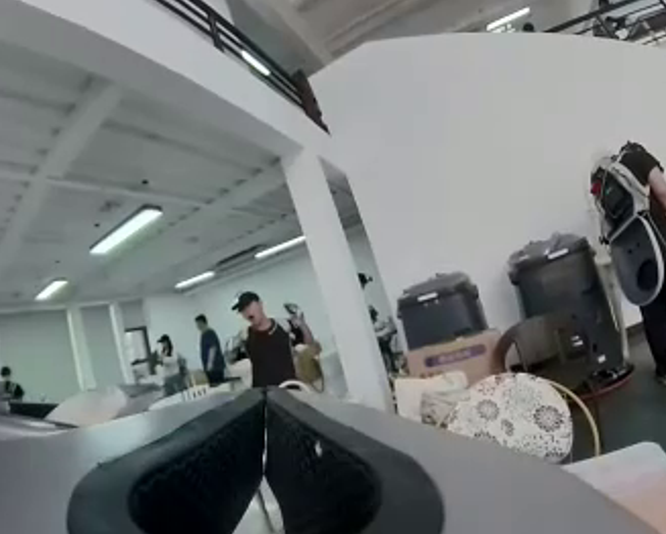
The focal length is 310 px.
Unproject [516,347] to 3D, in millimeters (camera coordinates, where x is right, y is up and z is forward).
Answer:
(1142, -497, 1840)

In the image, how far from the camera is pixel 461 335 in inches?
82.02

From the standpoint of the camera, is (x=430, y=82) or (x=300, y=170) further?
(x=430, y=82)

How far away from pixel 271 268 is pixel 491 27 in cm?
659.6

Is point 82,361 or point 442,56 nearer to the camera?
point 442,56

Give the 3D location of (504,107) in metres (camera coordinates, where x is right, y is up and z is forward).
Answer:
(1.609, 1.389, 2.525)

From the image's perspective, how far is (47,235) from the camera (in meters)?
2.366

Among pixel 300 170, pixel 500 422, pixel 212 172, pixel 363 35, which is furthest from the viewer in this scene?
pixel 363 35

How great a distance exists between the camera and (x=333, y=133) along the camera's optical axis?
10.482 ft

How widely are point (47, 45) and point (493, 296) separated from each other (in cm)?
329.1

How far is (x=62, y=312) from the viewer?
397.6cm

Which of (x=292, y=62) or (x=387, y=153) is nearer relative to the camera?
(x=387, y=153)

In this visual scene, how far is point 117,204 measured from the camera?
2446 millimetres

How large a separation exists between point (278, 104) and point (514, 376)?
84.76 inches

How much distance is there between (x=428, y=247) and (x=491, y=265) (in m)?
0.569

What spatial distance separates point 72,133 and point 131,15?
79.6 centimetres

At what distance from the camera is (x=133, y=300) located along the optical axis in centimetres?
465.9

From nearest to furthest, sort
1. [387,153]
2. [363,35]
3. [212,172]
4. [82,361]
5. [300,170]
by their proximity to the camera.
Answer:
[300,170] < [212,172] < [387,153] < [82,361] < [363,35]

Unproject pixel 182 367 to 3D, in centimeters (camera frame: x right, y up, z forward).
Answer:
(-243.7, -174.2, 461.6)

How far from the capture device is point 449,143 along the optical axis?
8.964 ft

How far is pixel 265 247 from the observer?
491.4cm

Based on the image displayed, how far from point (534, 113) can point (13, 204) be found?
4674 millimetres

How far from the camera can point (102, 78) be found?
1.092 metres
